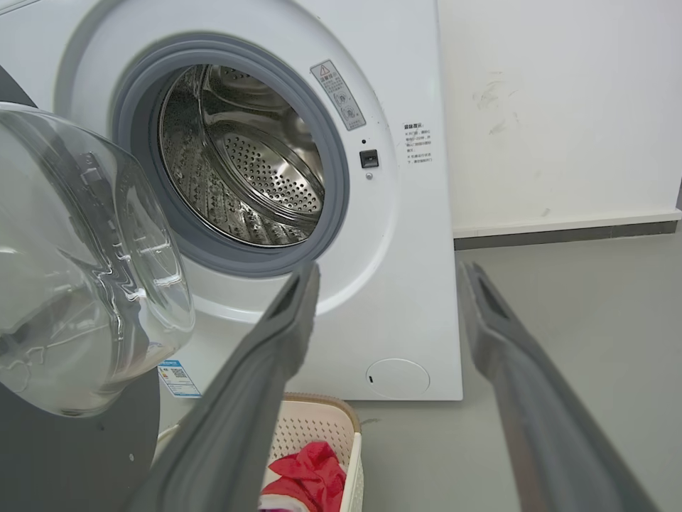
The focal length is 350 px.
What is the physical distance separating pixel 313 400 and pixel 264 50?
493mm

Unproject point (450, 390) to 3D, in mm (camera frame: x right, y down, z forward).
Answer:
(197, 242, 616)

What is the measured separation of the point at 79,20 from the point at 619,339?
1.04 metres

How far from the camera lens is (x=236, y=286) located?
24.13 inches

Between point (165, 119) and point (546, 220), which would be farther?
point (546, 220)

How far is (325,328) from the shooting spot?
0.59m

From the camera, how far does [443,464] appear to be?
56.7 cm

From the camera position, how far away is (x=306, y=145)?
2.771 ft

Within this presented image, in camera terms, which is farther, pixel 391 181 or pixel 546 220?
pixel 546 220

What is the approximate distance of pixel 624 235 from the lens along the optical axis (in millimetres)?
964

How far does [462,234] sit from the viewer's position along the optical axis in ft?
3.50

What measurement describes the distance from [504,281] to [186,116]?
88.7 cm

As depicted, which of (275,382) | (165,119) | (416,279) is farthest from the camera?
(165,119)

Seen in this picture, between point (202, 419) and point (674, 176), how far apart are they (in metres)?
1.27

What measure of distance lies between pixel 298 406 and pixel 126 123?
485 mm

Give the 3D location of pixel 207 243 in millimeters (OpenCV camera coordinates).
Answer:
(-224, -22, 616)

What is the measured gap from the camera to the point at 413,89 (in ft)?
1.24

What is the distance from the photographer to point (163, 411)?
0.81m

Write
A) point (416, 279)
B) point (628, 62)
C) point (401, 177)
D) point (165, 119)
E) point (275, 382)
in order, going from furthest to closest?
point (628, 62), point (165, 119), point (416, 279), point (401, 177), point (275, 382)

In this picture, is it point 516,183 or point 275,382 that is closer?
point 275,382

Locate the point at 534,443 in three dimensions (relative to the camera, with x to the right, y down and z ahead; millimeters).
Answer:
(36, 35, 62)

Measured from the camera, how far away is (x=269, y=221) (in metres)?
0.88

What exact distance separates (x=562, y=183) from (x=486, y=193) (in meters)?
0.21
